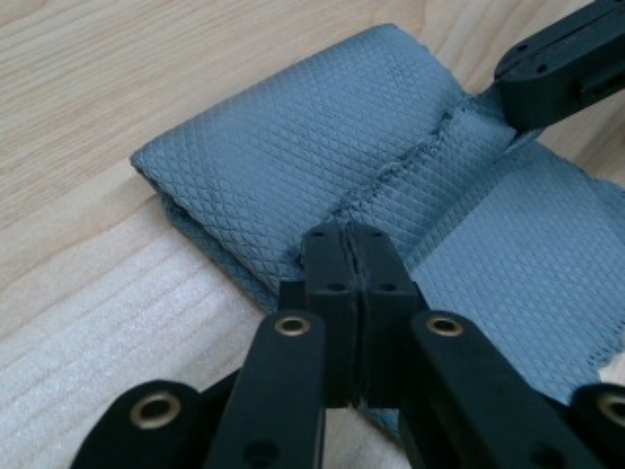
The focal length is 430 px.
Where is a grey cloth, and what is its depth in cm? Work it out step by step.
Position in the image: (360, 141)
Endpoints: (230, 99), (608, 357)
Apparent size = √((608 - 230)² + (357 - 99)²) = 458 px
Real size ≈ 11.5 cm
Distance from the camera = focal length × real size / apparent size = 430 × 11.5 / 458 = 10.8 cm
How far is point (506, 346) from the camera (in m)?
0.100
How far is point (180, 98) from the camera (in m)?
0.154
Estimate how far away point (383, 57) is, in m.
0.139
